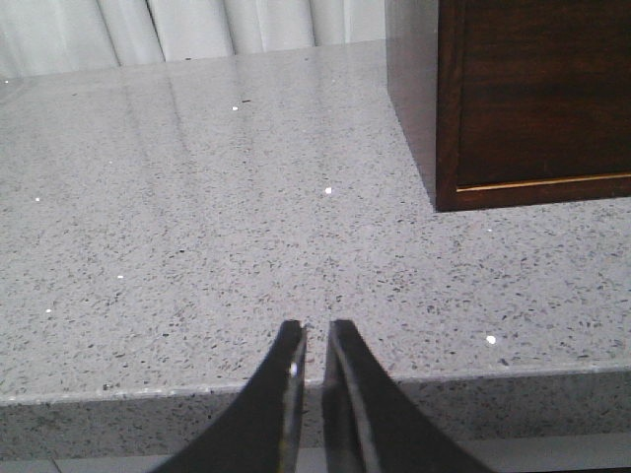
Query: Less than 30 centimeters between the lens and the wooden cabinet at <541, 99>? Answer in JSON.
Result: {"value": true}
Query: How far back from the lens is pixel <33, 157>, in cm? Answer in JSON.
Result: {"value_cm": 44.8}
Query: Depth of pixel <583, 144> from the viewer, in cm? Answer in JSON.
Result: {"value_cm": 25.9}
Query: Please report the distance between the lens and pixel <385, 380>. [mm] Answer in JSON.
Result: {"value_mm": 85}
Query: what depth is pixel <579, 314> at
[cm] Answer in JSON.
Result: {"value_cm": 20.3}
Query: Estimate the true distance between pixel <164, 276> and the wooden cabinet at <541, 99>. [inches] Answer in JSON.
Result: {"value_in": 8.5}
